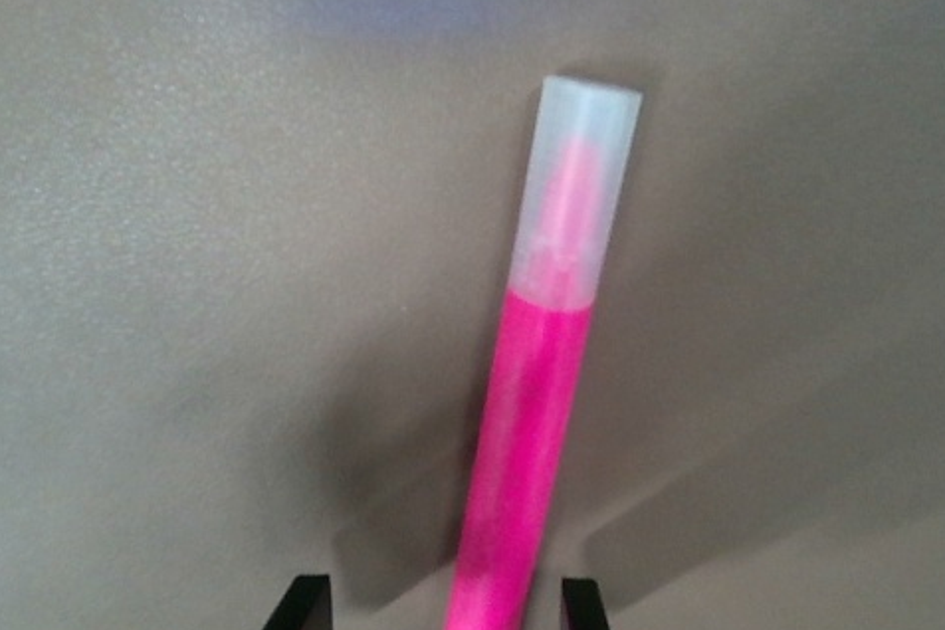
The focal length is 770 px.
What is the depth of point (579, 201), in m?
0.127
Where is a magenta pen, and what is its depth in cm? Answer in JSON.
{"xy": [585, 121], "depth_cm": 12.2}
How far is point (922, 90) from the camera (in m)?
0.127
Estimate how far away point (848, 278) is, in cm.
14.0
